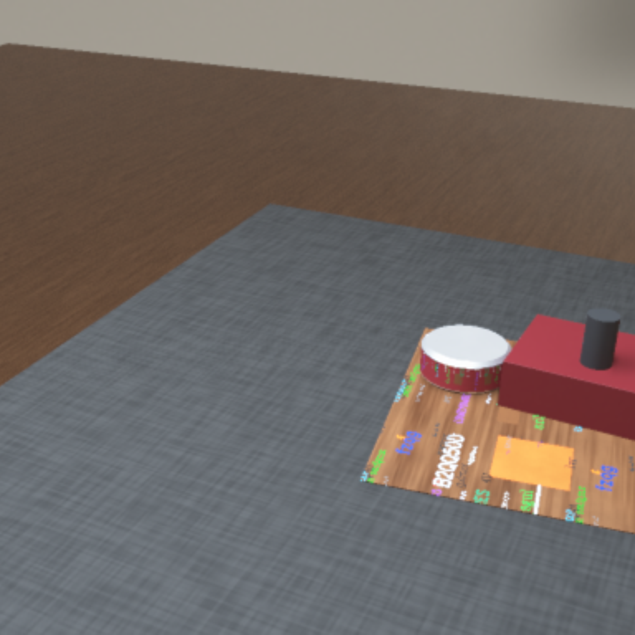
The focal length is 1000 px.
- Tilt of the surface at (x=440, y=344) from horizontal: 1°
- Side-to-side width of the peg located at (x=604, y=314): 2.8 centimeters
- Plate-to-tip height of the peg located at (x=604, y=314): 4.8 centimeters
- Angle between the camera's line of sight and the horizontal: 26°
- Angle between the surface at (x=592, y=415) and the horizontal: 90°
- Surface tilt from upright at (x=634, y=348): 90°
